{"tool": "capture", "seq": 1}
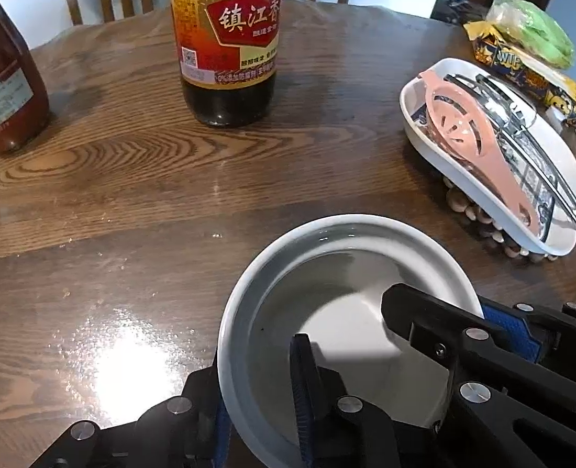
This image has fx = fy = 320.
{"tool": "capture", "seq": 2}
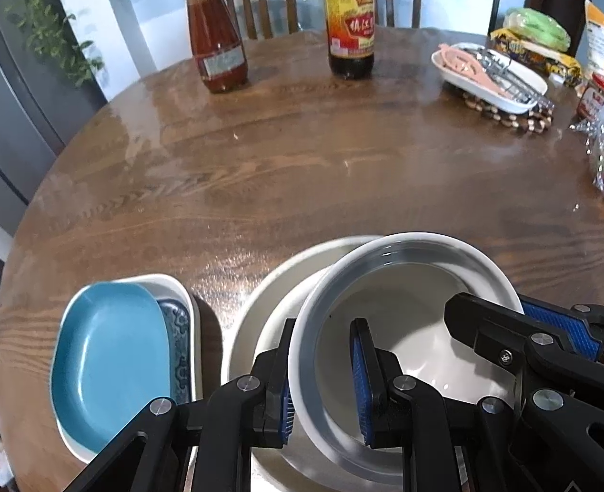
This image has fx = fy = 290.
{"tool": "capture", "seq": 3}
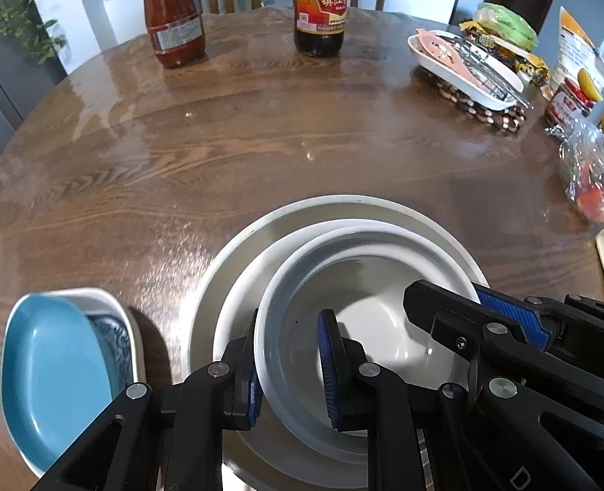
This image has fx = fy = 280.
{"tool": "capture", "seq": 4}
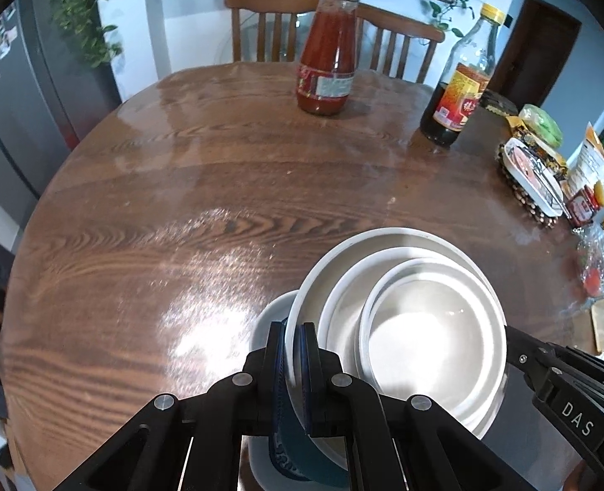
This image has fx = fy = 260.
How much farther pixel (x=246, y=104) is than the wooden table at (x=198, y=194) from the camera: 3.5 inches.
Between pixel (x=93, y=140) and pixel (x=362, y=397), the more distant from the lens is pixel (x=93, y=140).
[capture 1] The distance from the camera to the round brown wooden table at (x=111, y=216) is 6.5 inches.
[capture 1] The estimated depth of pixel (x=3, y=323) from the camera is 4.9 inches.
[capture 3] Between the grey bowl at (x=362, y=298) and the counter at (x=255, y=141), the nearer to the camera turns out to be the grey bowl.
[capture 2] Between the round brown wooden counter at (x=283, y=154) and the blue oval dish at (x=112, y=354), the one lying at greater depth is the round brown wooden counter.
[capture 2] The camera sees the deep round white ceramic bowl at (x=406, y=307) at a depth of 4.6 inches.
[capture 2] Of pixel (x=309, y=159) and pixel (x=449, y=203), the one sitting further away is pixel (x=309, y=159).
